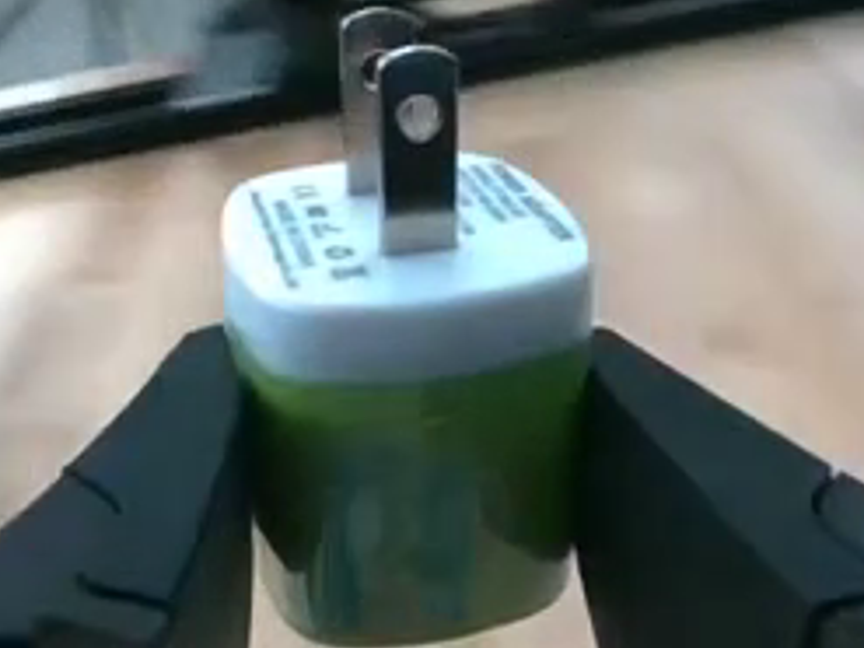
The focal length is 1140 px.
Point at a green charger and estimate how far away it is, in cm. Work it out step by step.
Location: (404, 253)
Endpoints: (230, 336), (590, 318)
Size in the image = sqrt((590 - 230)**2 + (336 - 318)**2) = 360 px
True size ~ 2.8 cm
Distance from the camera = focal length * true size / size in the image = 1140 * 2.8 / 360 = 8.9 cm
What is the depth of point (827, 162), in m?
0.484
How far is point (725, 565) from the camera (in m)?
0.071
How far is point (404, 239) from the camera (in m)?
0.088
